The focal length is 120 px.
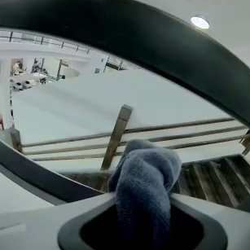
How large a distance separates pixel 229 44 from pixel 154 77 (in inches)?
129.13

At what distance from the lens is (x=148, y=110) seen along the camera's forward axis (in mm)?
1537

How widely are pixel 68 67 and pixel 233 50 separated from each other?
8624mm

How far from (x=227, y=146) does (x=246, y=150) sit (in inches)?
15.46

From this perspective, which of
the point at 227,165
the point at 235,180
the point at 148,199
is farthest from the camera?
the point at 227,165

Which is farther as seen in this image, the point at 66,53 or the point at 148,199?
the point at 66,53

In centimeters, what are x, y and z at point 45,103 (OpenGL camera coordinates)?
(-125.2, 35.1, -181.1)

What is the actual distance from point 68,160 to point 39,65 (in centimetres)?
926.9

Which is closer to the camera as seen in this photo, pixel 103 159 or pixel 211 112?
pixel 211 112

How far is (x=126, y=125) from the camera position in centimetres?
166.3

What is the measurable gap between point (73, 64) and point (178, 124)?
8162 mm

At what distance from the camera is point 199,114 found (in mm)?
1407

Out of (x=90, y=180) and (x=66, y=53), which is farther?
(x=66, y=53)

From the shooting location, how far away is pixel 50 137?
6.635ft

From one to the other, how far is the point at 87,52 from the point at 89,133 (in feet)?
23.081

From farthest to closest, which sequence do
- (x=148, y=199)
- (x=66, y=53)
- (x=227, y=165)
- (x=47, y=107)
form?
(x=66, y=53), (x=47, y=107), (x=227, y=165), (x=148, y=199)

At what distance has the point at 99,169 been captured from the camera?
200.2cm

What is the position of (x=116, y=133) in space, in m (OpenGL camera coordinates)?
(-0.109, -0.117, -1.635)

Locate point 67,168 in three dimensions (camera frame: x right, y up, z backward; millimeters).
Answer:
(-1090, -790, -2189)

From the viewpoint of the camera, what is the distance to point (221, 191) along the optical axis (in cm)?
104.3

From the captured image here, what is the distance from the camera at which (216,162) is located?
147.3 centimetres

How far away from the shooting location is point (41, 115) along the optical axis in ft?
6.234

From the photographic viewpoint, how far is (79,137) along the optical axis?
6.124ft
